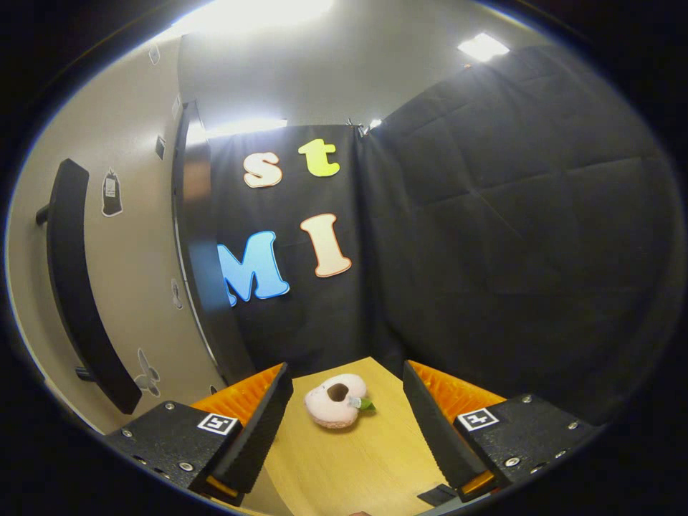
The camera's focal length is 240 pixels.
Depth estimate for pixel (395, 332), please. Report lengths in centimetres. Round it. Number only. 95
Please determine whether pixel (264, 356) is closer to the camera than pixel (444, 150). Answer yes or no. no
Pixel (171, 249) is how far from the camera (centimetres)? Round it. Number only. 28
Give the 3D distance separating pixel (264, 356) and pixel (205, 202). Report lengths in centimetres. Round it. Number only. 70
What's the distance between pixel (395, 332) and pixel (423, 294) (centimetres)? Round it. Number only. 26
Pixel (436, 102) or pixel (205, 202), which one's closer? pixel (205, 202)
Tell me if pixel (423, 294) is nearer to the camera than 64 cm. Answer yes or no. no
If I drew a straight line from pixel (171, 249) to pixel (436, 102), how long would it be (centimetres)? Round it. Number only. 104
